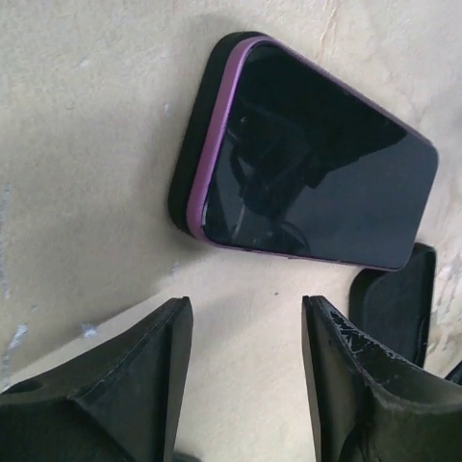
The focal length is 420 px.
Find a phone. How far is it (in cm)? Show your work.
Location: (304, 173)
Endpoints: (280, 254), (333, 77)
Span in pixels = √((333 − 280)² + (254 − 77)²) = 185 px
Physical span ≈ 7.1 cm
Depth = focal length × physical span ÷ span in pixels = 420 × 7.1 ÷ 185 = 16.1 cm
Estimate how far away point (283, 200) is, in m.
0.16
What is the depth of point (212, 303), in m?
0.18
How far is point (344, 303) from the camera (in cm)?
23.9
